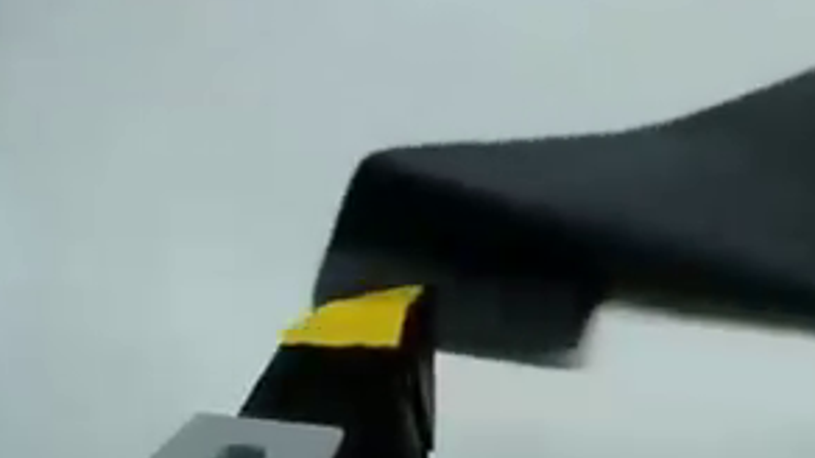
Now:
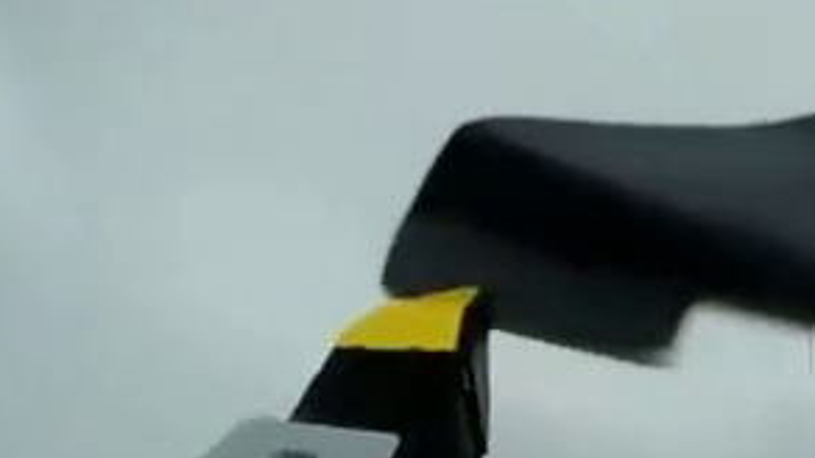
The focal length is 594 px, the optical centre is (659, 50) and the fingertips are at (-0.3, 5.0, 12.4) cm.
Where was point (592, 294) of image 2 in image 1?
[499, 304]
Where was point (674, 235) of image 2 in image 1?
[575, 242]
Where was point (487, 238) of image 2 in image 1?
[402, 262]
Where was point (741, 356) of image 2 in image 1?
[651, 352]
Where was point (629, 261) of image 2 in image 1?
[534, 270]
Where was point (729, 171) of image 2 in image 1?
[626, 175]
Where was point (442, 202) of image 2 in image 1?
[357, 233]
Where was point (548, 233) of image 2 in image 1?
[451, 251]
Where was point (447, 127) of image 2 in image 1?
[355, 161]
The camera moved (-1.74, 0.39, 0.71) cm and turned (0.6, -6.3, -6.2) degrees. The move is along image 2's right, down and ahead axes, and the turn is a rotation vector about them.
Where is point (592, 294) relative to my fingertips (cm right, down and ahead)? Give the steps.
In image 1: (499, 304)
Lens distortion: too large to triangulate
Depth by eye ~ 15.6 cm
Right of the camera ~ -1.9 cm
Down from the camera ~ 6.8 cm
Offset = (right, down, depth) - fingertips = (-1.9, 6.8, 15.6) - (-0.3, 5.0, 12.4) = (-1.6, 1.8, 3.2) cm
Would closing now pinch that exact spot? no
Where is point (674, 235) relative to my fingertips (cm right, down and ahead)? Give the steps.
In image 1: (575, 242)
Lens distortion: too large to triangulate
Depth by eye ~ 16.5 cm
Right of the camera ~ 0.4 cm
Down from the camera ~ 5.3 cm
Offset = (right, down, depth) - fingertips = (0.4, 5.3, 16.5) - (-0.3, 5.0, 12.4) = (0.7, 0.3, 4.1) cm
Would closing now pinch that exact spot? no
